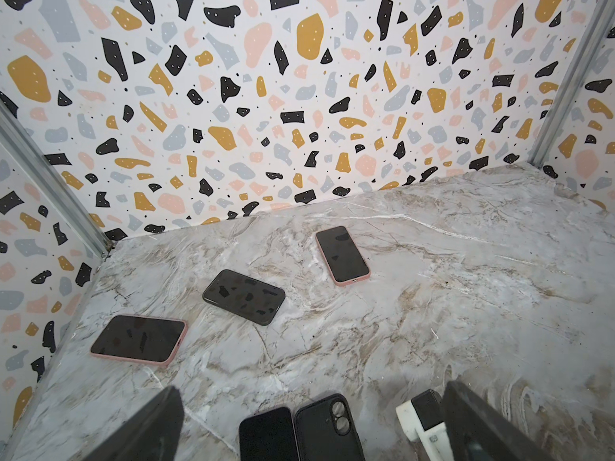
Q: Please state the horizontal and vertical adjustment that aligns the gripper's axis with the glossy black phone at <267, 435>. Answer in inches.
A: To line the gripper up with the glossy black phone at <267, 435> in its own frame, it should move 2.1 in left and 10.5 in down.
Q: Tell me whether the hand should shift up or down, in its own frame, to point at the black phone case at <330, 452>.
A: To aim directly at the black phone case at <330, 452>, the end effector must shift, in its own frame, down.
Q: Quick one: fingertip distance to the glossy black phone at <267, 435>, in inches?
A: Around 12.2 in to the glossy black phone at <267, 435>.
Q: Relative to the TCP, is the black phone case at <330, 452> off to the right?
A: yes
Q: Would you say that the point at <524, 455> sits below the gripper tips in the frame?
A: Yes.
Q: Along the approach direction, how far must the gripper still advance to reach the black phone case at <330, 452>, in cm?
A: 12.7 cm or so.
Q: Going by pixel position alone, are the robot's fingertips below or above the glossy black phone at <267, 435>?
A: The robot's fingertips appear above the glossy black phone at <267, 435> in the photo.
